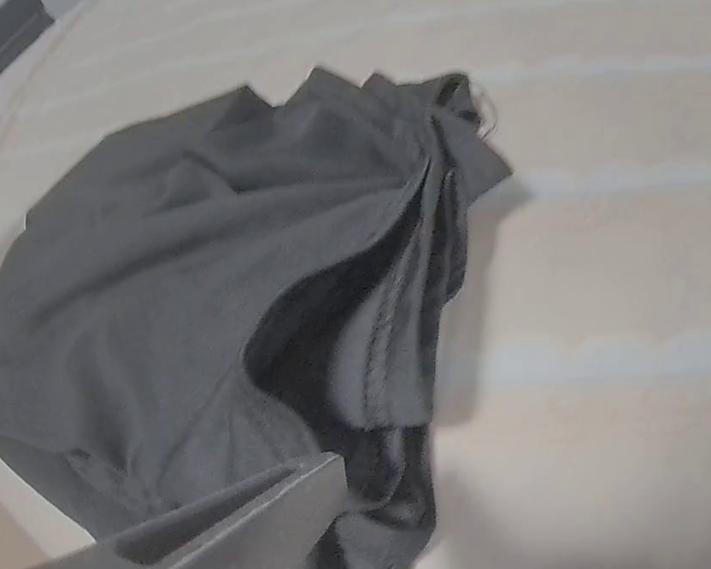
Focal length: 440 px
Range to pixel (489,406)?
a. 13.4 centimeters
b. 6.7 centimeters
a. 13.4 centimeters
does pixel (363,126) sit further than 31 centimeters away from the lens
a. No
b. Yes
a. No
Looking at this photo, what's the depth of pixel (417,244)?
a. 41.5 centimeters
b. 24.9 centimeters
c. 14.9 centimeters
c. 14.9 centimeters
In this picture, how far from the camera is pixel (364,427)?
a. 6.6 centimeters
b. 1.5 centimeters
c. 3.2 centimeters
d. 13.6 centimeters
d. 13.6 centimeters
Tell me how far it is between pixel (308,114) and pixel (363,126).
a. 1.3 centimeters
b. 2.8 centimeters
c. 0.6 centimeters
b. 2.8 centimeters
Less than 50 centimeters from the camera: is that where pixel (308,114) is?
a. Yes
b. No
a. Yes
